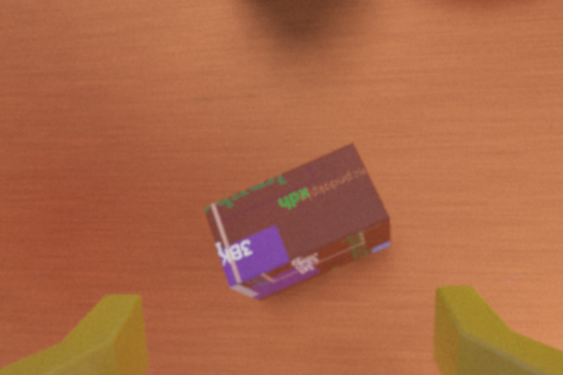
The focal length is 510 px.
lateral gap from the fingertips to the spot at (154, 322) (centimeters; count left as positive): +7
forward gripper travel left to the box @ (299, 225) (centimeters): 9
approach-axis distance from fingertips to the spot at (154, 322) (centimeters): 13
